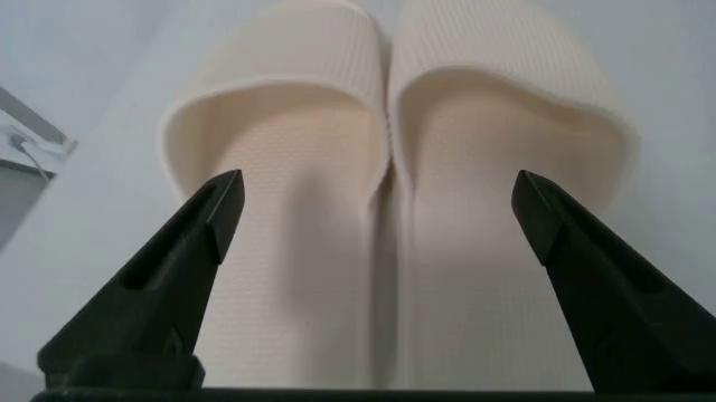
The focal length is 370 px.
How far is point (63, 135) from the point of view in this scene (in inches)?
22.02

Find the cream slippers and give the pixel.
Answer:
(461,268)

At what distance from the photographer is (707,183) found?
0.596ft

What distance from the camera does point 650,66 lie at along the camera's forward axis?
0.722 feet
